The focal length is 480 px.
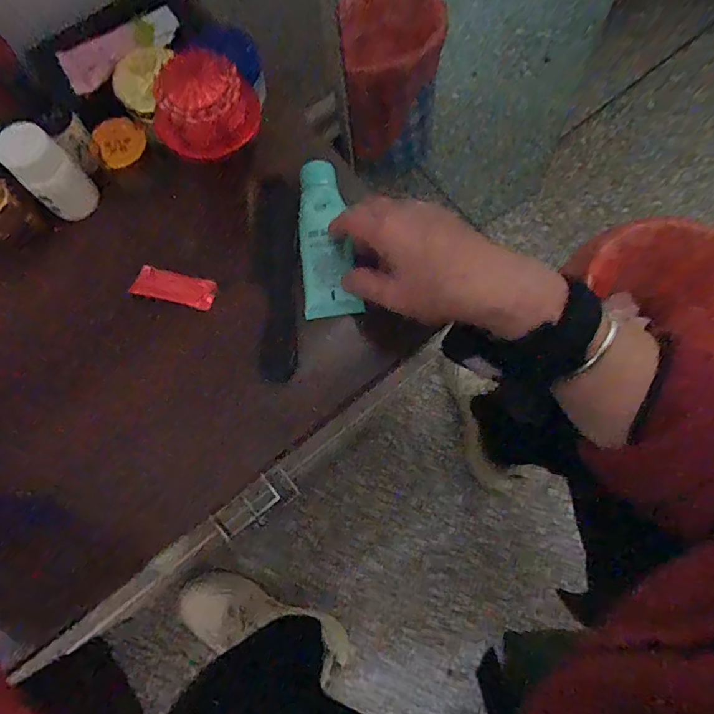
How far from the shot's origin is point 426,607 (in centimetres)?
74.6

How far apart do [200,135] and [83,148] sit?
0.374ft

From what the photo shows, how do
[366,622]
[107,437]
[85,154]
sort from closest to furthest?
1. [85,154]
2. [107,437]
3. [366,622]

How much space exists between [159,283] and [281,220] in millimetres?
108

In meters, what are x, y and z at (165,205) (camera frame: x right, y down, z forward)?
(-0.156, -0.124, 0.393)

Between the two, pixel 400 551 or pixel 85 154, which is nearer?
pixel 85 154

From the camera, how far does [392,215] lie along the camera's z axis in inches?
12.14

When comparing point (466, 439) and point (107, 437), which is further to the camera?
point (466, 439)

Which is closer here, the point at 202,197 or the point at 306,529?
the point at 202,197

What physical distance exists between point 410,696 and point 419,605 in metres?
0.120

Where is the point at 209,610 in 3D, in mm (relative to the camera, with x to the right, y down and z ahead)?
(-206, 353, 671)

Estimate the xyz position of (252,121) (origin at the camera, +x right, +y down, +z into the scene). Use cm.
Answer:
(-7.5, -16.9, 34.5)

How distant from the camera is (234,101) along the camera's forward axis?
325 mm

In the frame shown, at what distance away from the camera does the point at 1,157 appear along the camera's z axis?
327 mm

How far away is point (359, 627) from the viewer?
735mm

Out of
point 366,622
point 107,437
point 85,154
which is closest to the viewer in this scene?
point 85,154

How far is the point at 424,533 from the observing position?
0.777m

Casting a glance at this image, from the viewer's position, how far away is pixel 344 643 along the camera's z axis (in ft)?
2.382

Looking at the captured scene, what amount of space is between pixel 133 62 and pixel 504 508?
29.33 inches

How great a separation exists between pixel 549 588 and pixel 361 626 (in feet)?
0.969

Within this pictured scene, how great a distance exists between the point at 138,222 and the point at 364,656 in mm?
676

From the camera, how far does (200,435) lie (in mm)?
466

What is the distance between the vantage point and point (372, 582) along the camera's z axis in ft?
2.482
